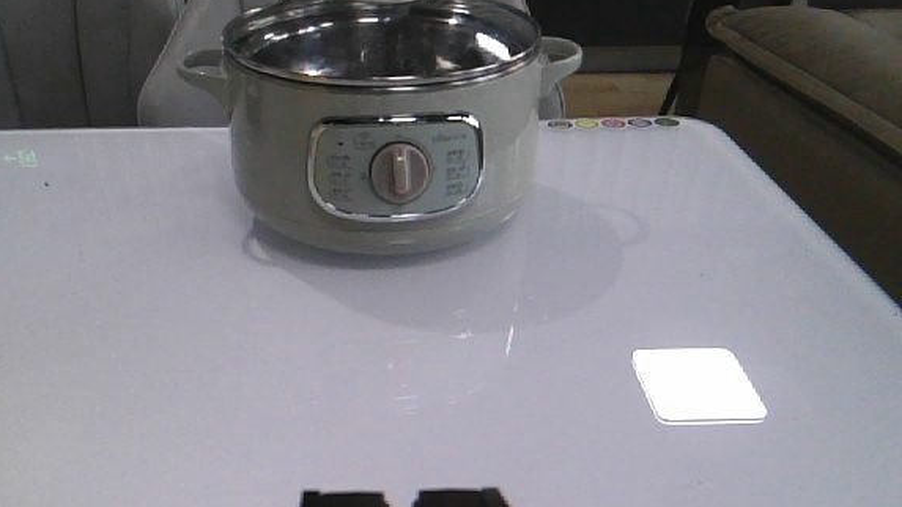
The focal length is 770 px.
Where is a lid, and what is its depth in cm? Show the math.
Pixel: (446, 35)
Endpoints: (225, 49), (538, 31)
Span in the image = √((538 − 225)² + (49 − 31)²) = 314 px
True span ≈ 23.2 cm
Distance = focal length × true span ÷ span in the image = 770 × 23.2 ÷ 314 = 56.9 cm
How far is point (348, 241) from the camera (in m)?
0.560
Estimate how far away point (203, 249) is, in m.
0.614
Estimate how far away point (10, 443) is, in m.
0.438
